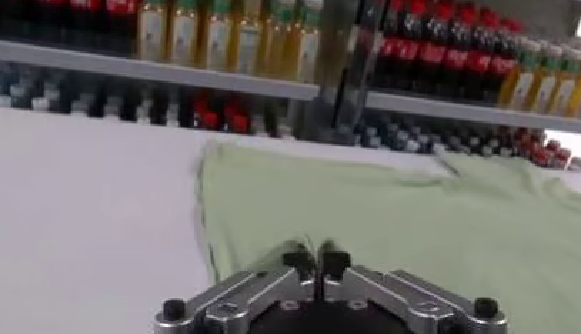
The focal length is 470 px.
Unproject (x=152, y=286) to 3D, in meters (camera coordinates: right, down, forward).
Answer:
(-0.098, 0.084, 0.335)

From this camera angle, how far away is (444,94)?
1249 mm

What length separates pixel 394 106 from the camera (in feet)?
3.908

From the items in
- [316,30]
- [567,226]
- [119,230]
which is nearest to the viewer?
[119,230]

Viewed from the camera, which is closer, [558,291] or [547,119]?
[558,291]

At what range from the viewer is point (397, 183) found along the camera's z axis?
1.833ft

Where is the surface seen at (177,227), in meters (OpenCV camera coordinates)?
(-0.096, 0.051, 0.402)

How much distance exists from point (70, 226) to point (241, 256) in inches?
5.45

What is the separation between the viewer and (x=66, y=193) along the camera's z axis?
16.20 inches

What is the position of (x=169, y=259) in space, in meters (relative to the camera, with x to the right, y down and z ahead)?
(-0.093, 0.070, 0.365)

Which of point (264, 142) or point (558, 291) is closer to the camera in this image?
point (558, 291)

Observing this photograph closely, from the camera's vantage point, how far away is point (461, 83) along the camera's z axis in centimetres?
124.8

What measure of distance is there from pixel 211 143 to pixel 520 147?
3.958ft

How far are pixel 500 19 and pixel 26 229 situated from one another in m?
1.276

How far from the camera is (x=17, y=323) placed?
0.934 feet

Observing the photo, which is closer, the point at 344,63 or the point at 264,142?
the point at 264,142

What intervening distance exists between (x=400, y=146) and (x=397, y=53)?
0.877 ft

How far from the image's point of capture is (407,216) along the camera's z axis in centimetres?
50.2

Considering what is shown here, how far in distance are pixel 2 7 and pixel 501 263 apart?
1017mm

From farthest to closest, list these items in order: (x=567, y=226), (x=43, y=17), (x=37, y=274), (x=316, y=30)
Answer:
(x=316, y=30) > (x=43, y=17) > (x=567, y=226) > (x=37, y=274)

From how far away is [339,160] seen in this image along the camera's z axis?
59.2cm

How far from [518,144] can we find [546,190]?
0.915 metres

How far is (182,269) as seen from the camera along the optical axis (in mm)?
358
